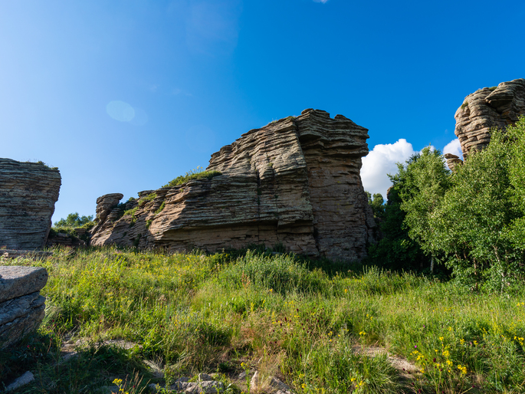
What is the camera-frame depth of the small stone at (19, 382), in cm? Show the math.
Edges: (6, 391), (33, 373)
Real size across the view ≈ 42.5 cm
Size in the image = sqrt((33 - 6)^2 + (391 - 373)^2) = 32 px
Focal length ≈ 270 px
Depth = focal length * real size / size in the image = 270 * 42.5 / 32 = 358.6 cm
